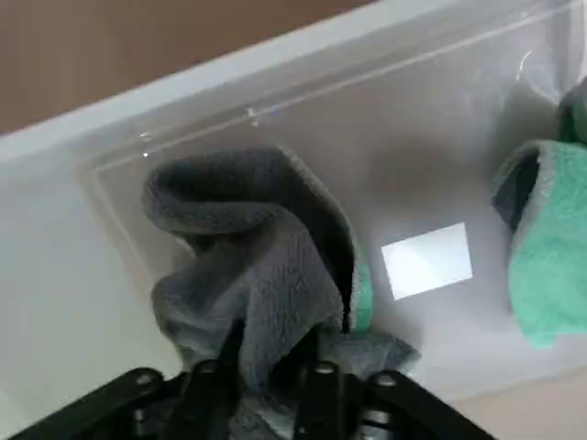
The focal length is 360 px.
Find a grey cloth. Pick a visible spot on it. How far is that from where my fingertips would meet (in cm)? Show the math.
Where the fingertips would meet: at (276, 340), depth ≈ 15.6 cm
Grey cloth: at (276, 265), depth ≈ 13.4 cm
Ahead = object depth − fingertip depth = 13.4 − 15.6 = -2.2 cm
Right of the fingertips ≈ 0.1 cm
Down from the fingertips ≈ -3.6 cm
Total distance = √(ahead² + right² + down²) = √((-2.2)² + 0.1² + (-3.6)²) = 4.2 cm
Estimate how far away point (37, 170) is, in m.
0.165
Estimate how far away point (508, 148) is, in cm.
17.0
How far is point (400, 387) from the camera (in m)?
0.098
